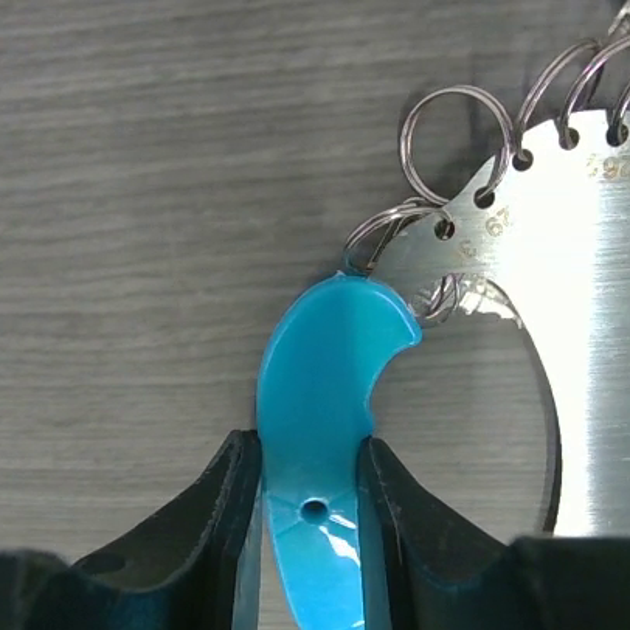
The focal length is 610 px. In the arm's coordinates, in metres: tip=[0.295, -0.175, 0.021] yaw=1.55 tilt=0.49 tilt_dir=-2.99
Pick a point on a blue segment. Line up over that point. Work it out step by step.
Blue segment: pixel (331, 348)
Where the gripper would land: (310, 450)
Gap right in the image ≈ 0.005 m
Gap up in the image ≈ 0.028 m
Image right, in the arm's axes = (cos(yaw), sin(yaw)) = (cos(1.55), sin(1.55)) = (0.021, 1.000)
Image up, in the arm's axes = (-sin(yaw), cos(yaw)) = (-1.000, 0.021)
Move = gap right × image right + gap up × image up = 0.005 × (0.021, 1.000) + 0.028 × (-1.000, 0.021) = (-0.028, 0.006) m
Target = tip + move = (0.295, -0.175) + (-0.028, 0.006) = (0.267, -0.169) m
Distance to move = √((-0.028)² + 0.006²) = 0.029 m
Lined up to begin with (within 0.02 m)? 0.029 ≥ 0.02, so no
